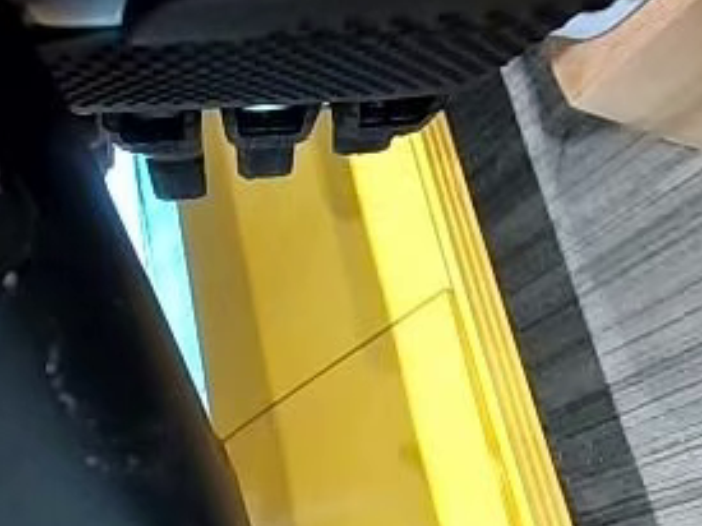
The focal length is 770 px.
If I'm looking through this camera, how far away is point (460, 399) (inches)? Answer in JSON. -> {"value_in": 28.5}
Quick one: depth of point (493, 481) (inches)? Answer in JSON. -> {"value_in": 26.8}
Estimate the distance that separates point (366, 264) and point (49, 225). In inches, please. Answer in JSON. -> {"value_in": 31.3}
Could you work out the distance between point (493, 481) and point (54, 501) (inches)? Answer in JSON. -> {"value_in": 25.7}
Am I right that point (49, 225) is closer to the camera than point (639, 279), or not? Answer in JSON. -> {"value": true}
